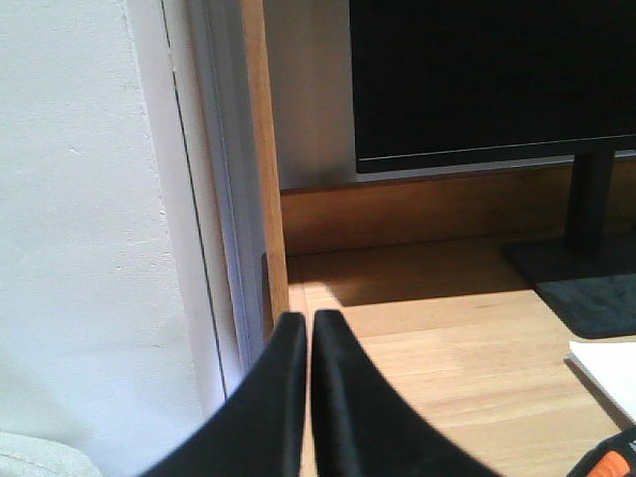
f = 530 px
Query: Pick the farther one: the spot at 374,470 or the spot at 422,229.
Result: the spot at 422,229
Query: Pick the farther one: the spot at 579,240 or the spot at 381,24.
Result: the spot at 579,240
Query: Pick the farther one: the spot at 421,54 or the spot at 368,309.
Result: the spot at 368,309
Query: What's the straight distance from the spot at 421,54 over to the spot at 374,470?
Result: 393 millimetres
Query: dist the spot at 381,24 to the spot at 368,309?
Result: 270 millimetres
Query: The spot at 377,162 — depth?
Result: 439 millimetres
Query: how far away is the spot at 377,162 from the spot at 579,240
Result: 294 millimetres
